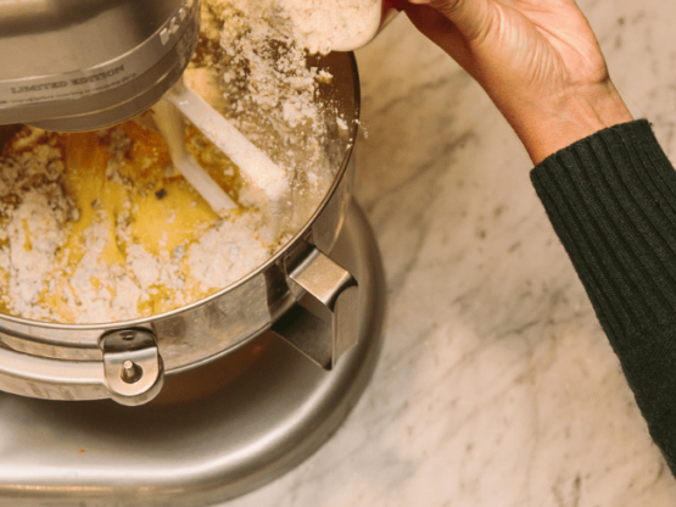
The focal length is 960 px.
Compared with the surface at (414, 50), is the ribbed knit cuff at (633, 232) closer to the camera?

yes

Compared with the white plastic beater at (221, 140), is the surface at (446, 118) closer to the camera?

no

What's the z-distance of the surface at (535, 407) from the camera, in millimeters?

588

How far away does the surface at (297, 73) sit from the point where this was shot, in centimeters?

53.6

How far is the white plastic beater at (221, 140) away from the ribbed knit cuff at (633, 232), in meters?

0.217

